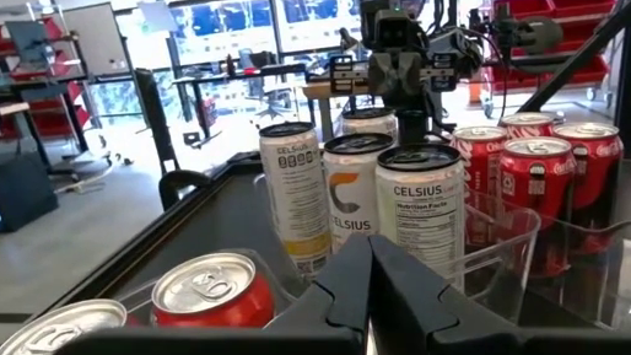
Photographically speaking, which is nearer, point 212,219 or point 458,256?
point 458,256

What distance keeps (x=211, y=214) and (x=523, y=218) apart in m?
0.465

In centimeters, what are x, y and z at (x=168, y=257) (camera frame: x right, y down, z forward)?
(-19.4, 10.6, 53.3)

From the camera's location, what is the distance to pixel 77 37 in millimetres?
3486

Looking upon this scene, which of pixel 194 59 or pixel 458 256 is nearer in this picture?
pixel 458 256

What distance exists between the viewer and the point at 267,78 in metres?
3.865

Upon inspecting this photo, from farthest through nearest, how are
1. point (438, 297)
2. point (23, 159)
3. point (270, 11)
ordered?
point (270, 11), point (23, 159), point (438, 297)

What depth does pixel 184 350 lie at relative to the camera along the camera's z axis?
0.116 feet

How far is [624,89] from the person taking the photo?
0.656 meters

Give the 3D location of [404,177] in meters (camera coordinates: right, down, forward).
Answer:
(0.063, 0.000, 0.277)

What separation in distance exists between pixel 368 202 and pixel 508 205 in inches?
5.41

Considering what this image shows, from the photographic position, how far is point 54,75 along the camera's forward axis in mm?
3482

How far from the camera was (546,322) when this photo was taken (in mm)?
320

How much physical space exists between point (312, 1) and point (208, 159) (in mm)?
1999

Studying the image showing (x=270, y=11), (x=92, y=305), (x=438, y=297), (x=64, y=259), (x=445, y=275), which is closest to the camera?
(x=438, y=297)

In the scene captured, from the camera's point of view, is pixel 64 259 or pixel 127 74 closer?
pixel 64 259

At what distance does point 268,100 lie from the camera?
3862mm

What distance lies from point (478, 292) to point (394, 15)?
377mm

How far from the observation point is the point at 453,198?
0.281 meters

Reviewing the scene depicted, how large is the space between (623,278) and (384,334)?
1.233 feet

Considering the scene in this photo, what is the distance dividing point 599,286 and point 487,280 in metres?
0.098

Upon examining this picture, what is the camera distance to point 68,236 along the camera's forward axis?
9.035 feet

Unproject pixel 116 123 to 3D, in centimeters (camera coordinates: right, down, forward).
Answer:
(-215.6, -58.4, 438.0)
